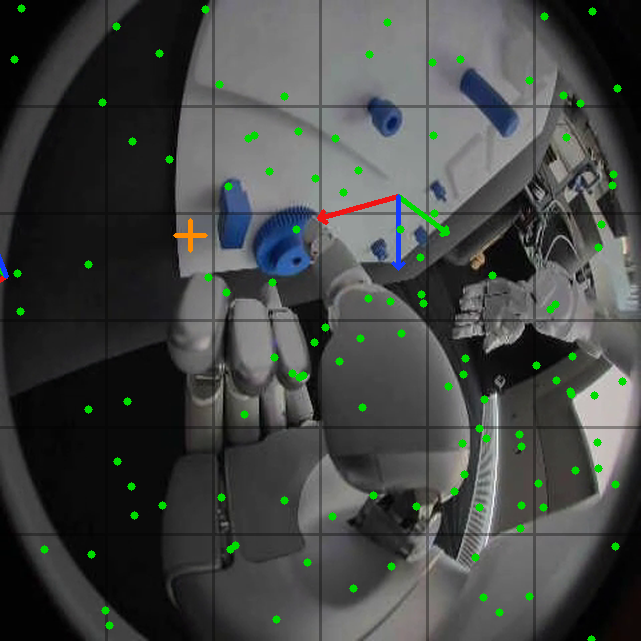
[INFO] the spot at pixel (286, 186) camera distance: 104 mm
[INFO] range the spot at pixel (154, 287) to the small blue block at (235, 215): 123 mm
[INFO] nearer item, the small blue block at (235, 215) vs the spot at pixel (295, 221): the small blue block at (235, 215)
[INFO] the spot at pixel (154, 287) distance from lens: 126 mm
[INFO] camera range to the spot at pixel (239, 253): 137 mm
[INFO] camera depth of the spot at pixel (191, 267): 120 mm
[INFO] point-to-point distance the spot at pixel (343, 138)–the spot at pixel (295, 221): 56 mm
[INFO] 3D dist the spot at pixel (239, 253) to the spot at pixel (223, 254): 14 mm
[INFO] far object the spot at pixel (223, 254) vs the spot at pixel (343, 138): the spot at pixel (223, 254)
